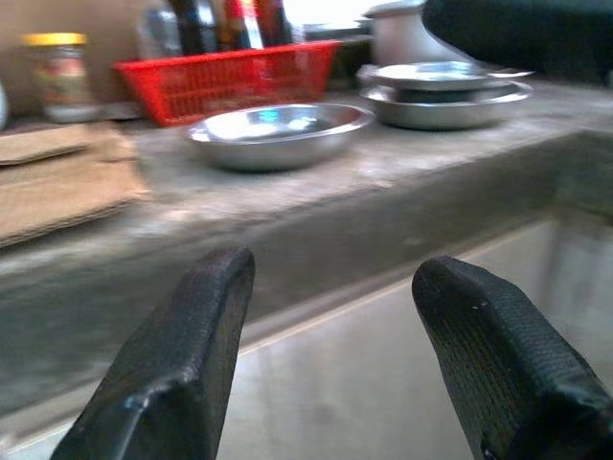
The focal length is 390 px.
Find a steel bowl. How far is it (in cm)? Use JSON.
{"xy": [252, 134], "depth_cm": 39.3}
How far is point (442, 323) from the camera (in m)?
0.087
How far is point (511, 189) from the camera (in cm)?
35.0
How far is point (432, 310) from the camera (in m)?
0.093
